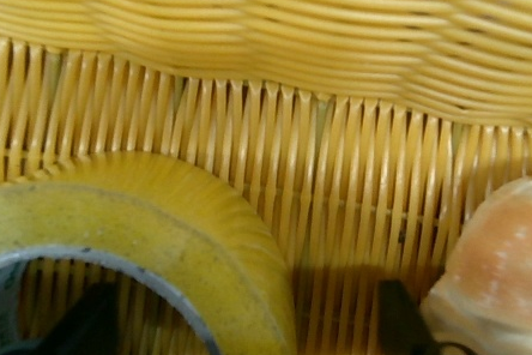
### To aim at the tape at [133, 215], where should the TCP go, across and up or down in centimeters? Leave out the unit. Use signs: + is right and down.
[-2.3, -4.4]

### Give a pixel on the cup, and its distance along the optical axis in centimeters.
Cup not visible

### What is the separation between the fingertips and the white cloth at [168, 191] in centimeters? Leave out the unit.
Not visible

